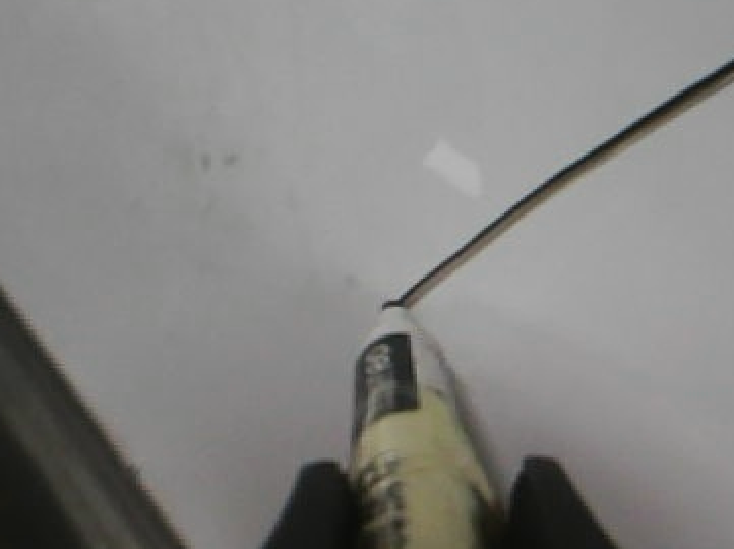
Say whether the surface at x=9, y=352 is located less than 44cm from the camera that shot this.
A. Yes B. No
A.
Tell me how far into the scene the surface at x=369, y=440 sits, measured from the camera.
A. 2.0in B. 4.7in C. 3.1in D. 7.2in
B.
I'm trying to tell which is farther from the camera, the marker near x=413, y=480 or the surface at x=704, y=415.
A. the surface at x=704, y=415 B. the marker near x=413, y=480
A.
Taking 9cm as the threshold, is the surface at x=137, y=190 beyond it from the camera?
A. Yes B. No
A.
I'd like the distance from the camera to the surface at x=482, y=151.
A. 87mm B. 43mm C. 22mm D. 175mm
D.
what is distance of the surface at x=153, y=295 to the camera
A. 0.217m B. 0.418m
A.
